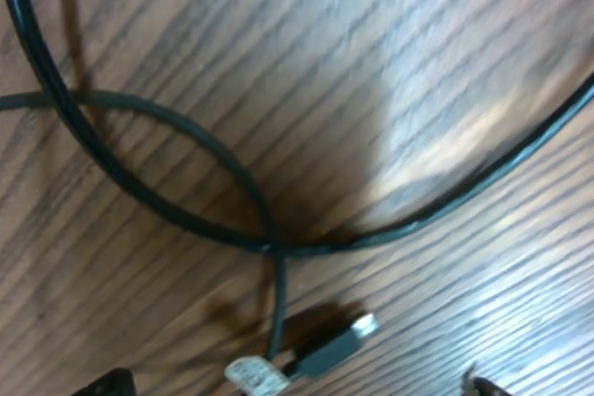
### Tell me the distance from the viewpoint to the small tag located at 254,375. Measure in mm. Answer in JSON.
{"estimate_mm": 139}

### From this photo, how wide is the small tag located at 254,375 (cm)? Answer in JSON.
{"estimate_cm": 1.2}

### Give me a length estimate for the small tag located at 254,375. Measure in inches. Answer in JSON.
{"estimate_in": 0.7}

